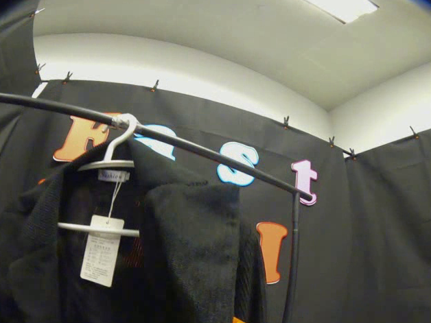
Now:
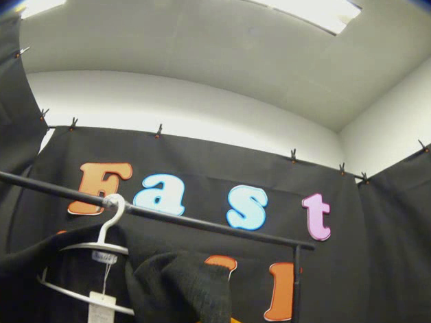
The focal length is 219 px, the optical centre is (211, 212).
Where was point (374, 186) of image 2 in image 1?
[361, 163]
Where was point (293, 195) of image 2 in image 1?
[283, 158]
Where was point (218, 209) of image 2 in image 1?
[209, 162]
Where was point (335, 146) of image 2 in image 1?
[325, 122]
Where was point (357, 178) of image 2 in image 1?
[344, 153]
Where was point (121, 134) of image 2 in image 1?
[116, 85]
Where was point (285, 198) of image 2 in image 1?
[276, 159]
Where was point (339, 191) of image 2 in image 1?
[327, 161]
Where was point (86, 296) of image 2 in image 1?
[88, 225]
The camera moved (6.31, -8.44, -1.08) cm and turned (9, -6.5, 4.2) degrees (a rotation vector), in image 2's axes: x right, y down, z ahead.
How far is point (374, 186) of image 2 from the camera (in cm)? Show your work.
Match in image 1: (361, 163)
Lens distortion: too large to triangulate
Estimated depth: about 122.9 cm
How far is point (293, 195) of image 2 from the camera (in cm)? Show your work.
Match in image 1: (283, 158)
Lens distortion: too large to triangulate
Estimated depth: about 115.2 cm
